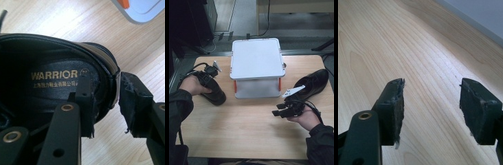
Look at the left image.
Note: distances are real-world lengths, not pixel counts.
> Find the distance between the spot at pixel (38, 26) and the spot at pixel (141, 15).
approx. 12 centimetres
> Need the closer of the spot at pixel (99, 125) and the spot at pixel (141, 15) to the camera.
the spot at pixel (141, 15)
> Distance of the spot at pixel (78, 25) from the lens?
approx. 19 centimetres
